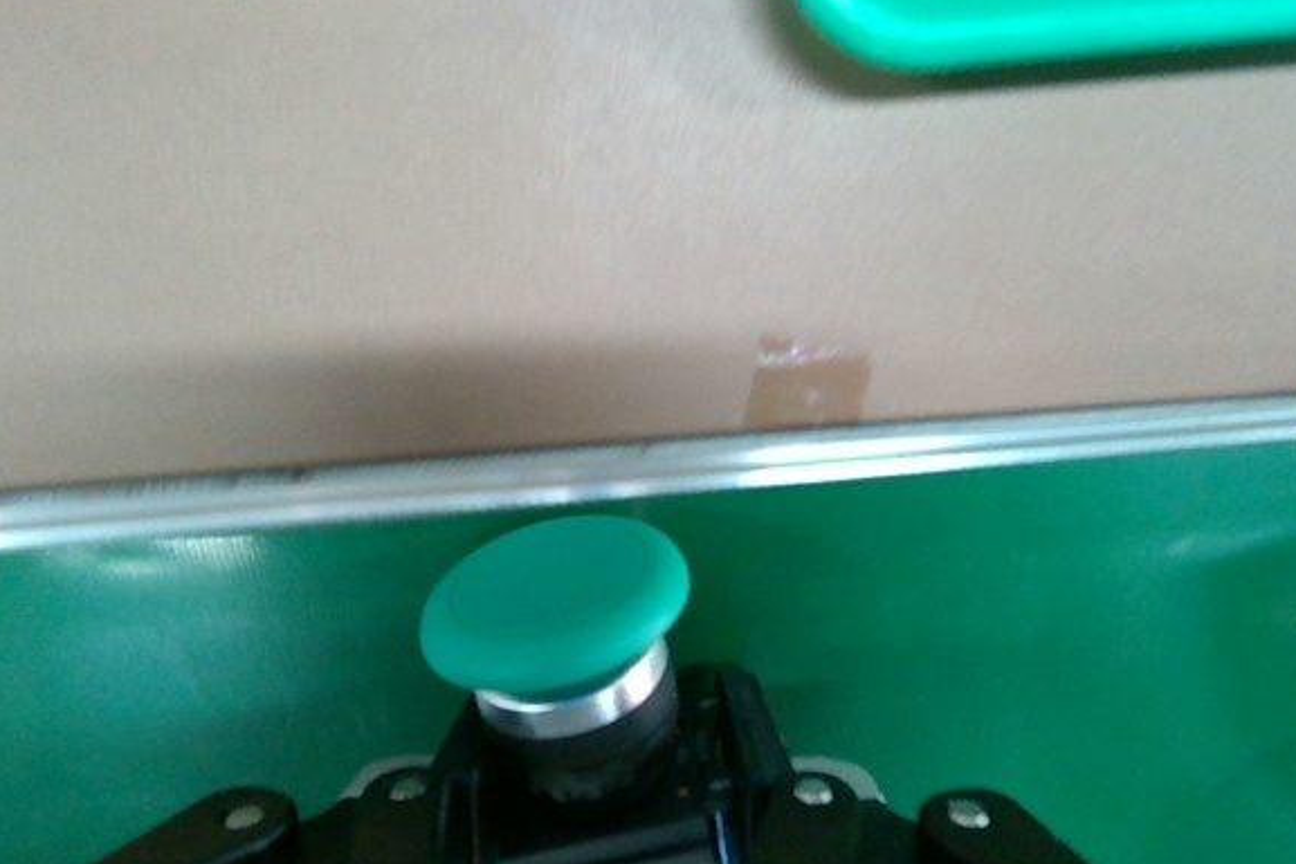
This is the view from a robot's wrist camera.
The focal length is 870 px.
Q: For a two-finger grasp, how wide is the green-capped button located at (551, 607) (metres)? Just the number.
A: 0.04
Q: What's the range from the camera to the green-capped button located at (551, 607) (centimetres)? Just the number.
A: 13
